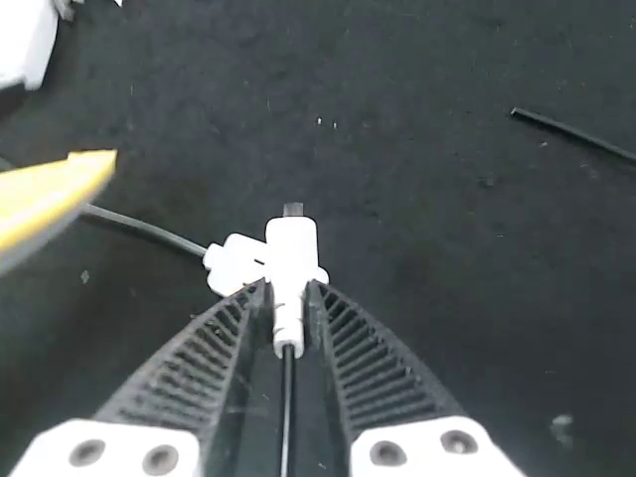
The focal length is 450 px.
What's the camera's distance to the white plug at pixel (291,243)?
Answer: 4.8 inches
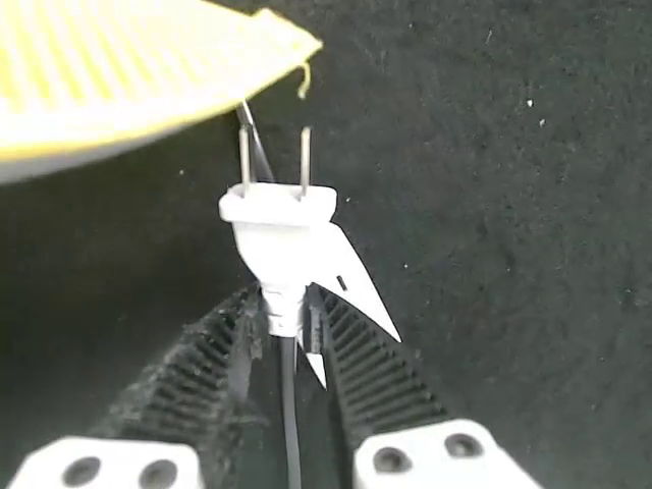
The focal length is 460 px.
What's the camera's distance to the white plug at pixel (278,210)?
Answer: 4.2 inches
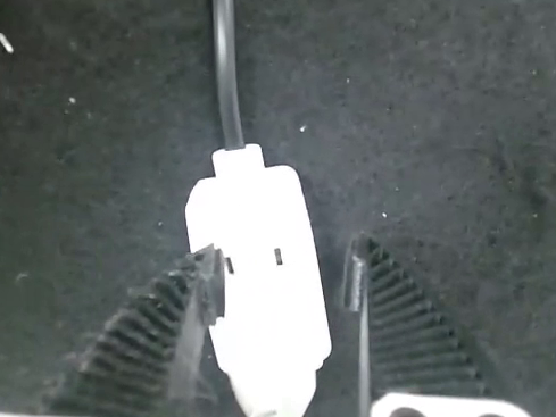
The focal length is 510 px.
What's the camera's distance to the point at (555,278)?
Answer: 5.9 inches
